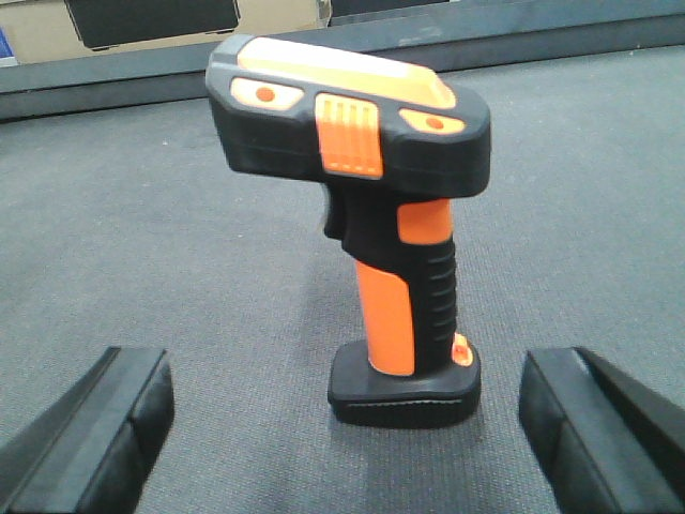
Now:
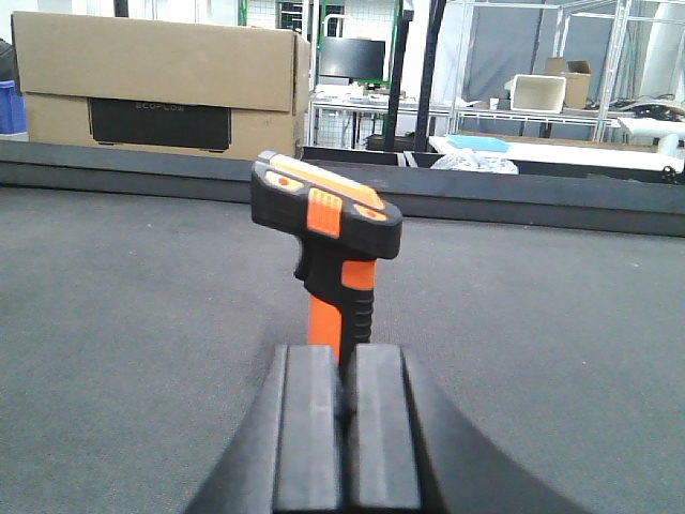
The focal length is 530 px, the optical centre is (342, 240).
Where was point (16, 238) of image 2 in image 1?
[21, 188]
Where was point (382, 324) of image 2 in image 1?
[464, 239]
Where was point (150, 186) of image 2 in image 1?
[162, 91]
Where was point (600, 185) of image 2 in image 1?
out of view
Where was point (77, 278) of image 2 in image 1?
[85, 233]
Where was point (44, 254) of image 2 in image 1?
[50, 204]
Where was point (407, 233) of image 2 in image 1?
[476, 94]
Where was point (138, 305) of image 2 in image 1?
[156, 260]
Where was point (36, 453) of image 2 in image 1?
out of view
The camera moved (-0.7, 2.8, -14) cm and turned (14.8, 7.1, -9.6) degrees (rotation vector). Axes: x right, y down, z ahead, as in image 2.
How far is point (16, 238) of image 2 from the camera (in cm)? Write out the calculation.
Same point in image 1: (21, 188)
Lens distortion: small
Corrected for the turn = (21, 188) rotated by (-14.8, -7.1, 9.6) degrees = (-71, 263)
Shift in x = -71 - 16 = -87 px
Pixels from centre = -71 - 342 = -413 px
Depth = (focal length * move right - pixels from centre * move ahead) / shift = (530 * (-0.7) - (-413) * (-14)) / (-87) = (-371 - 5782) / (-87) = -6153 / (-87) = 70.7 cm
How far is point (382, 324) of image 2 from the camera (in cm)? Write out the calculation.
Same point in image 1: (464, 239)
Lens distortion: small
Corrected for the turn = (464, 239) rotated by (-14.8, -7.1, 9.6) degrees = (386, 393)
Shift in y = 393 - 324 = 69 px
Pixels from centre = 393 - 240 = 153 px
Depth = (focal length * move down - pixels from centre * move ahead) / shift = (530 * 2.8 - 153 * (-14)) / 69 = (1484 - (-2142)) / 69 = 3626 / 69 = 52.6 cm
